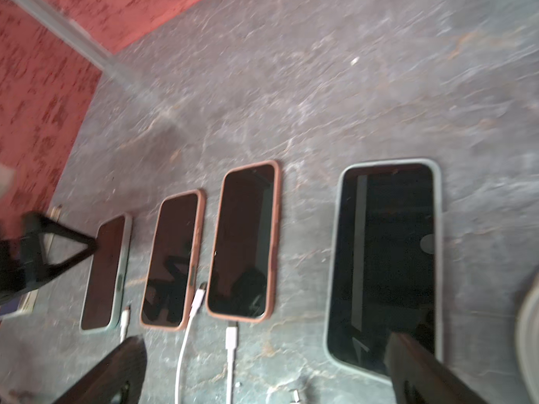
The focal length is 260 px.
How long is the phone near <240, 295>, as best you can tell in inches? No need to be exact.
Answer: 6 in
What depth does the camera see the phone near <240, 295> at in inches? No need to be exact.
Answer: 10 in
